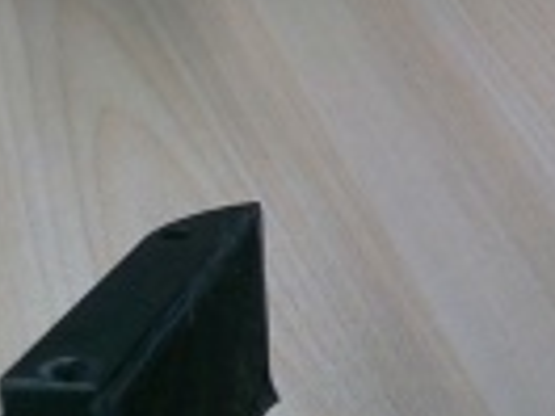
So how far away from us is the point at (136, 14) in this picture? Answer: It's 219 mm away.
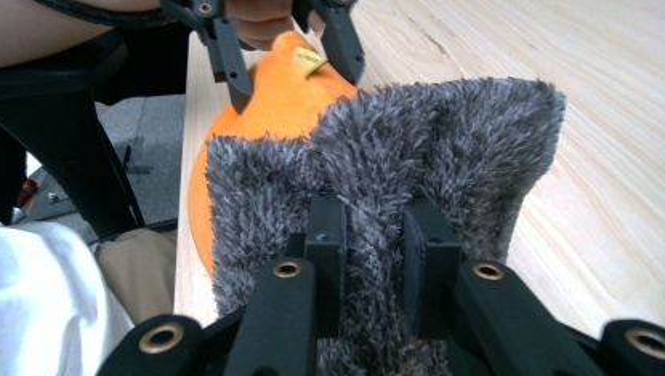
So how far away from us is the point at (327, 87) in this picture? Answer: It's 154 mm away.
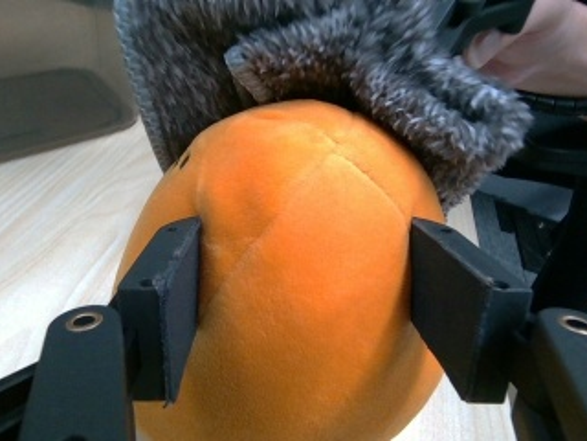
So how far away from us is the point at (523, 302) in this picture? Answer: It's 70 mm away.
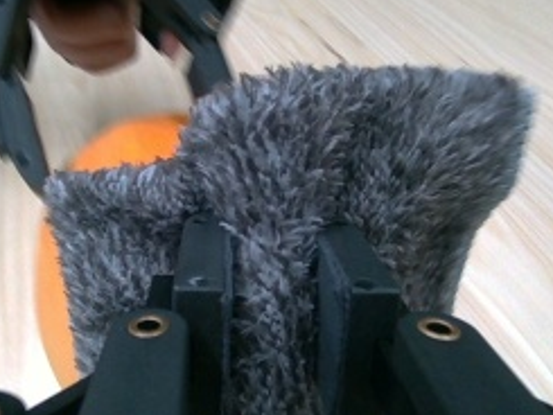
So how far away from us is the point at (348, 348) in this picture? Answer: It's 75 mm away.
